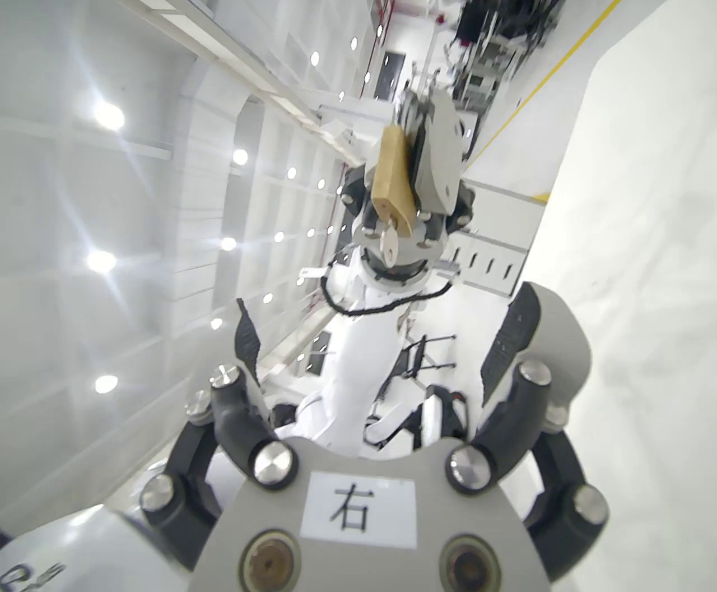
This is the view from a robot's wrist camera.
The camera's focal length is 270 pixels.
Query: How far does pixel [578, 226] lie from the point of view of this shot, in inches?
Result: 14.1
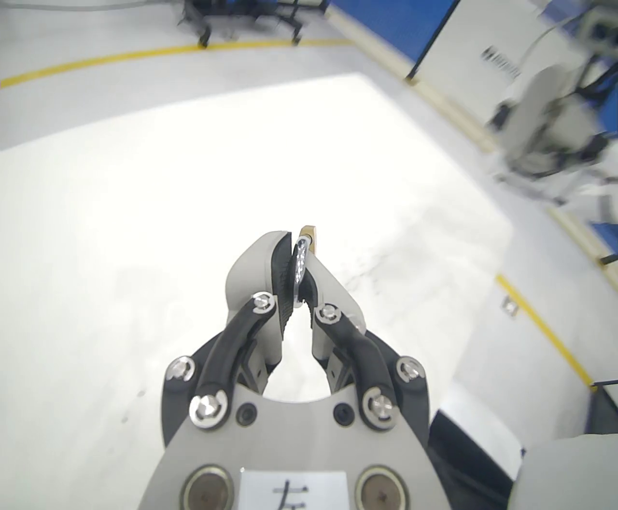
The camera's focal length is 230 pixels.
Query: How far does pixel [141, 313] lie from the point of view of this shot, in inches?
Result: 9.0
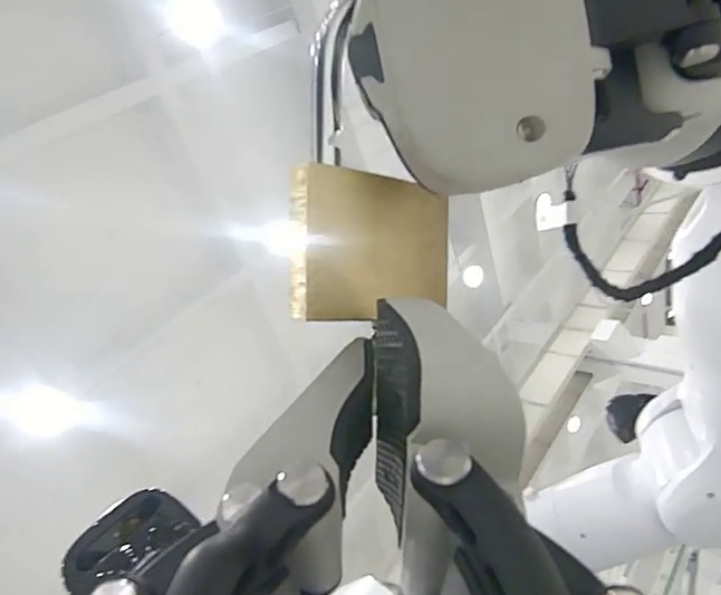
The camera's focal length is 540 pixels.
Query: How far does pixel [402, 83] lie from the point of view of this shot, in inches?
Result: 4.4
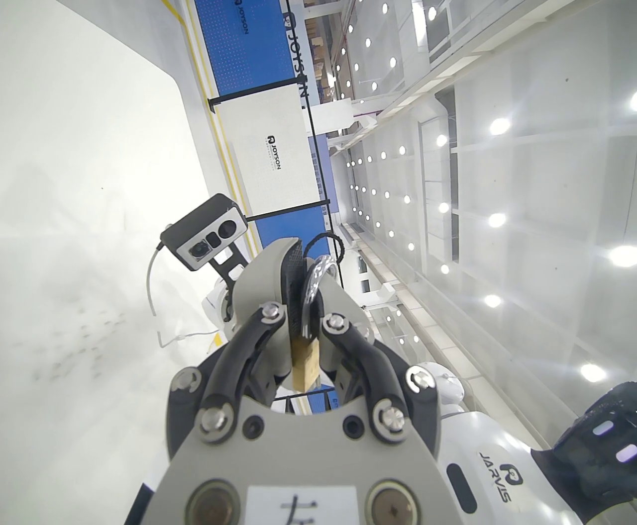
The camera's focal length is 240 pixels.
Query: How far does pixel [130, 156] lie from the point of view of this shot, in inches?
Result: 14.3
